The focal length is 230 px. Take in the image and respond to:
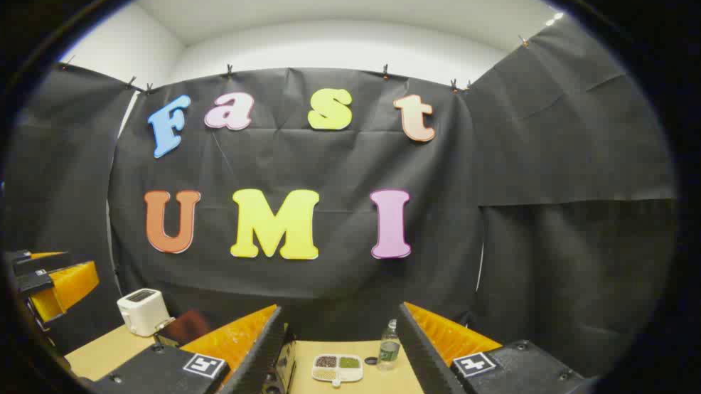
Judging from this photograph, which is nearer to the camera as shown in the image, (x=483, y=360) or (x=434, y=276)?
(x=483, y=360)

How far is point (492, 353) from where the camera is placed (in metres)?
0.059

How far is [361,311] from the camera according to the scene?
82.9cm

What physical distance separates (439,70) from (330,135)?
35.51 inches

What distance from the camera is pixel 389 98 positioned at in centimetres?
104.3

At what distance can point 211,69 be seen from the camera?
93.7 cm

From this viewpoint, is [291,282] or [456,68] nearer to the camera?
[291,282]

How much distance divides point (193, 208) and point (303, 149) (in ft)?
1.802

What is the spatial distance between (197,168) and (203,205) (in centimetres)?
19.9

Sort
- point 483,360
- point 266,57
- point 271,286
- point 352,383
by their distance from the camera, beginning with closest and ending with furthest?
point 483,360
point 352,383
point 271,286
point 266,57

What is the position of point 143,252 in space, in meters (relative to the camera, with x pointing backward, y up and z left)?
(-0.682, -0.260, 0.952)

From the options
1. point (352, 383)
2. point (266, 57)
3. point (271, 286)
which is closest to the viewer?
point (352, 383)

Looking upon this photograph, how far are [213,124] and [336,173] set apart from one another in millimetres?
640

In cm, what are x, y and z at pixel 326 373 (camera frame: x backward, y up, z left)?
(-49.9, -61.9, 6.3)

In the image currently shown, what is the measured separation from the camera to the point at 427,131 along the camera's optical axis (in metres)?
1.013

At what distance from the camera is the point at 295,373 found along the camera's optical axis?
0.494m

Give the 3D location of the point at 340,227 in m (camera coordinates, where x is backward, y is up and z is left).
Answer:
(-0.897, -0.139, 0.040)

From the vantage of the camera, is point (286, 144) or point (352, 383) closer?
point (352, 383)

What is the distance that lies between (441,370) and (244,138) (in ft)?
3.397

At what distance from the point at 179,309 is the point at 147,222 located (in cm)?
47.2

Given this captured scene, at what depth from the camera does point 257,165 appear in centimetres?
88.3

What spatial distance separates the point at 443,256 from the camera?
91.1 cm

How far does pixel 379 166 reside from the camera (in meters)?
0.963
